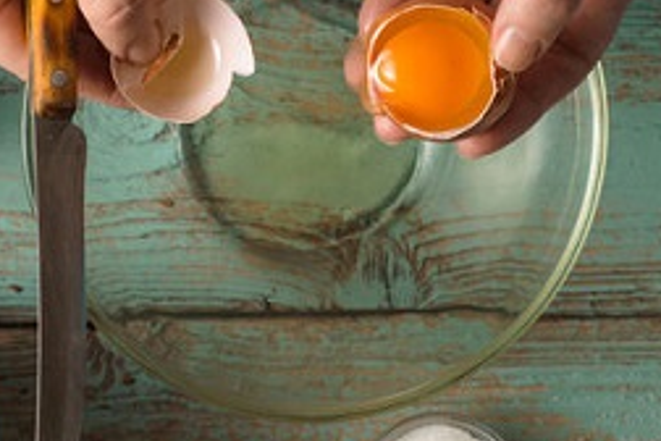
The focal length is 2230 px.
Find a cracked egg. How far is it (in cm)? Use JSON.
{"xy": [190, 59], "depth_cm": 78.1}
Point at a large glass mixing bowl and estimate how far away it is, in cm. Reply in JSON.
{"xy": [308, 174], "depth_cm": 83.8}
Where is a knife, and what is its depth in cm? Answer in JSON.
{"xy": [53, 240], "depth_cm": 74.3}
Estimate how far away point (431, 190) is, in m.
0.841
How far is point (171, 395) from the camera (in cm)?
83.7
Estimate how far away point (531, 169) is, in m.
0.831
